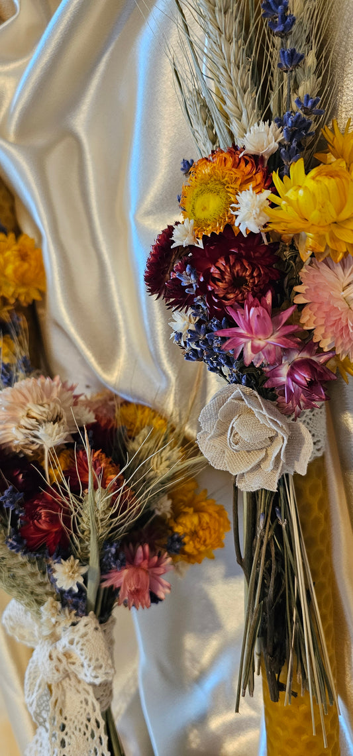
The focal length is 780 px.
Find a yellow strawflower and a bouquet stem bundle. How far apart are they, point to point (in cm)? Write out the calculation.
Yellow strawflower: pixel (197, 523), depth ≈ 37.3 cm
Bouquet stem bundle: pixel (281, 602), depth ≈ 33.0 cm
Difference across the image ≈ 4.3 cm
Depth difference = 37.3 − 33.0 = 4.3 cm
Total distance = √(difference across the image² + depth difference²) = √(4.3² + 4.3²) = 6.1 cm
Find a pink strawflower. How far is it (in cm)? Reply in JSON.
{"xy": [259, 332], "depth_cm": 28.0}
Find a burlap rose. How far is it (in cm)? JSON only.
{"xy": [252, 438], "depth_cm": 29.8}
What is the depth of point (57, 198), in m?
0.43
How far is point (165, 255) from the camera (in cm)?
32.4
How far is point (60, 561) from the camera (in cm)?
33.4
